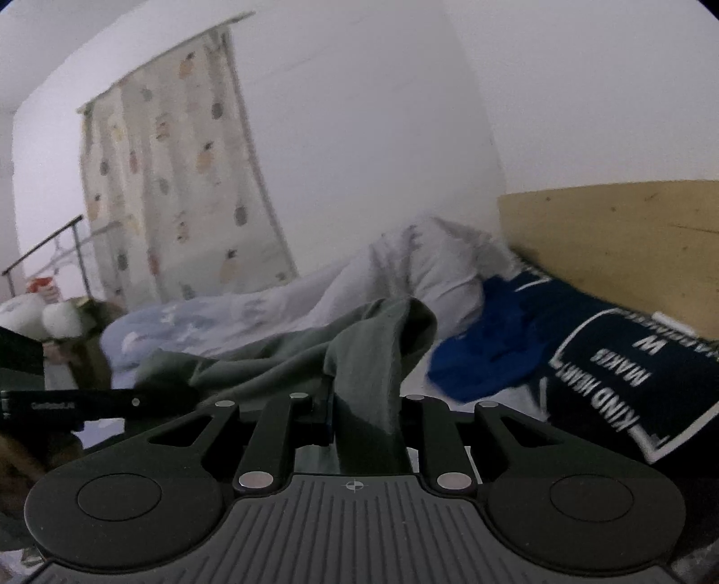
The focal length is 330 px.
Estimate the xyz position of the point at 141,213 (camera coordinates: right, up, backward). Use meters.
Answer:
(-1.111, 0.450, -1.470)

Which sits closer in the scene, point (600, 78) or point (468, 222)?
point (600, 78)

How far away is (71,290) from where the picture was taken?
1.53 meters

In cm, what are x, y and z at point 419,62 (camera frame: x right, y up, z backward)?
(28.8, 107.0, -123.7)

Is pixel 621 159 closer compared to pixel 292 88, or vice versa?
pixel 621 159

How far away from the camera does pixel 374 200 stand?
1.41 metres

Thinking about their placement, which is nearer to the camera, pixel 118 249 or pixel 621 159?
pixel 621 159

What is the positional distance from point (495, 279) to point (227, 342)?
0.90 m

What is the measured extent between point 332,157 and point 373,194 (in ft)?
0.81

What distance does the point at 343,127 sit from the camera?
1345 mm

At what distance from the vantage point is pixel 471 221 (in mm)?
1405

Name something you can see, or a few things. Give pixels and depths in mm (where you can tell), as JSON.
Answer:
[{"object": "clothes rack", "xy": [52, 236]}, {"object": "grey duvet", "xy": [427, 265], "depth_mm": 953}, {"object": "navy printed shirt", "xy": [629, 373], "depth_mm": 376}]

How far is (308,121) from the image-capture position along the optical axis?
1.34m

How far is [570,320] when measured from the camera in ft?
2.15

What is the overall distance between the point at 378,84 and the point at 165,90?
1091 millimetres

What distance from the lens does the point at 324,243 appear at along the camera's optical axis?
1470 mm

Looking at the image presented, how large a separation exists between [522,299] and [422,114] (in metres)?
0.94

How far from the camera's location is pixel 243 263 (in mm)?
1505
